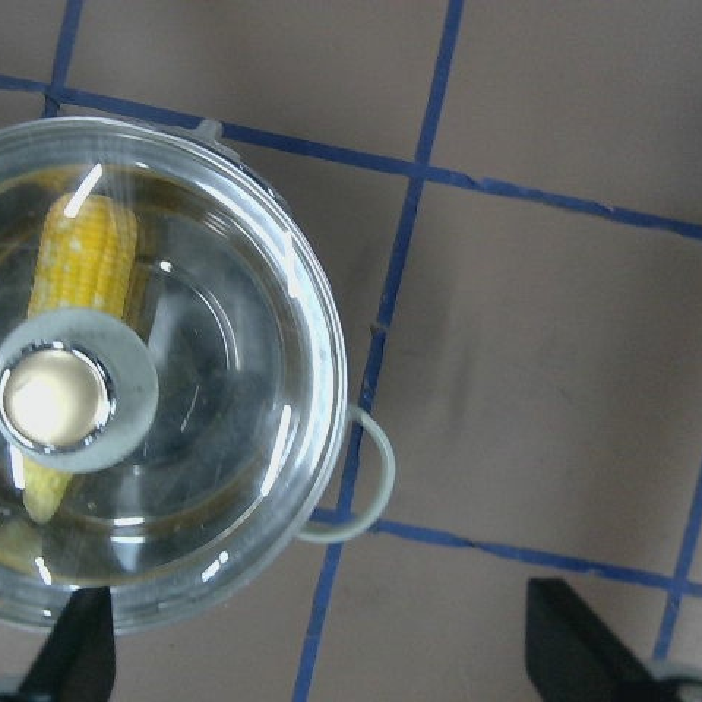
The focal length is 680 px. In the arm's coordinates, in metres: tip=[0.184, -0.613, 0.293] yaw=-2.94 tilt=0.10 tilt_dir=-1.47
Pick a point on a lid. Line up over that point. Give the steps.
Lid: pixel (84, 364)
Spot straight below the gripper: (288, 470)
Offset right in the picture ≈ -0.080 m
Offset up in the picture ≈ 0.055 m
Picture right, in the arm's axes = (cos(yaw), sin(yaw)) = (cos(-2.94), sin(-2.94)) = (-0.980, -0.200)
Picture up, in the arm's axes = (-sin(yaw), cos(yaw)) = (0.200, -0.980)
Move = offset right * picture right + offset up * picture up = -0.080 * (-0.980, -0.200) + 0.055 * (0.200, -0.980) = (0.089, -0.038) m
Target = tip + move = (0.184, -0.613) + (0.089, -0.038) = (0.273, -0.651) m
Distance to move = sqrt(0.089^2 + (-0.038)^2) = 0.097 m
Already lined up (within 0.02 m)? 0.097 >= 0.02, so no
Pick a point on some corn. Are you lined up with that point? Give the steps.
Corn: pixel (88, 249)
Spot straight below the gripper: (288, 470)
Offset right in the picture ≈ -0.102 m
Offset up in the picture ≈ 0.113 m
Picture right, in the arm's axes = (cos(yaw), sin(yaw)) = (cos(-2.94), sin(-2.94)) = (-0.980, -0.200)
Picture up, in the arm's axes = (-sin(yaw), cos(yaw)) = (0.200, -0.980)
Move = offset right * picture right + offset up * picture up = -0.102 * (-0.980, -0.200) + 0.113 * (0.200, -0.980) = (0.123, -0.090) m
Target = tip + move = (0.184, -0.613) + (0.123, -0.090) = (0.307, -0.703) m
Distance to move = sqrt(0.123^2 + (-0.090)^2) = 0.152 m
Lined up (within 0.02 m)? 0.152 >= 0.02, so no
